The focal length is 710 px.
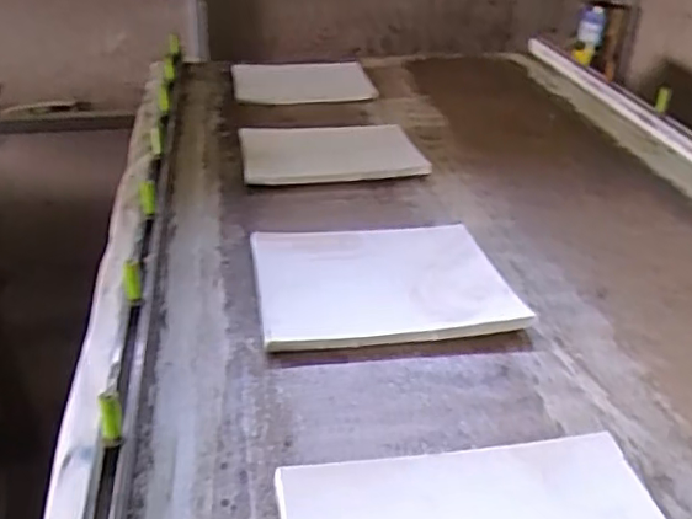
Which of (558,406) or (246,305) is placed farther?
(246,305)

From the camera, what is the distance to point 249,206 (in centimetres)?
94.6

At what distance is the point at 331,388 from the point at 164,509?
184mm

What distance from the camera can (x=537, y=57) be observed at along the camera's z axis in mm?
1653

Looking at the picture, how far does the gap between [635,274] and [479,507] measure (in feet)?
1.427

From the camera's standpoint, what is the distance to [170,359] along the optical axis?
0.663 meters

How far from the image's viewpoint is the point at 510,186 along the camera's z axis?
1.027 m

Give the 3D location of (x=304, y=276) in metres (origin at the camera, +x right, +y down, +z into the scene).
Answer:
(-0.047, 0.019, 0.800)

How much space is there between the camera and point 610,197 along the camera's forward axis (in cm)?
102.5

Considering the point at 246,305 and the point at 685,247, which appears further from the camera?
the point at 685,247

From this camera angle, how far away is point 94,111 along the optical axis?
172.8 centimetres

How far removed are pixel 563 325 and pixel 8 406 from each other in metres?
1.729

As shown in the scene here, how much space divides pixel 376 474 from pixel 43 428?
170.6 centimetres

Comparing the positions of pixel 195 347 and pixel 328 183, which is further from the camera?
pixel 328 183

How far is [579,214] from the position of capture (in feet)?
3.138

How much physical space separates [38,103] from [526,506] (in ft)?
5.674

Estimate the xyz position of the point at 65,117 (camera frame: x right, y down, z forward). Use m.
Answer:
(-0.701, -0.356, 1.770)

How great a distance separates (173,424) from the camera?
1.942 ft

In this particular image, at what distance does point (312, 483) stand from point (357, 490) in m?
0.034

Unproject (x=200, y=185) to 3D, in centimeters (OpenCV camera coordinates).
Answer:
(-21.3, -10.9, 103.4)

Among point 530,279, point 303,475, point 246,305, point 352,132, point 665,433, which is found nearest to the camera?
point 303,475

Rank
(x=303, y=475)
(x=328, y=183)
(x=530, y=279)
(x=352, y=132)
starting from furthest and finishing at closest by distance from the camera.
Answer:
(x=352, y=132)
(x=328, y=183)
(x=530, y=279)
(x=303, y=475)

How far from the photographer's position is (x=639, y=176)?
1.097 m
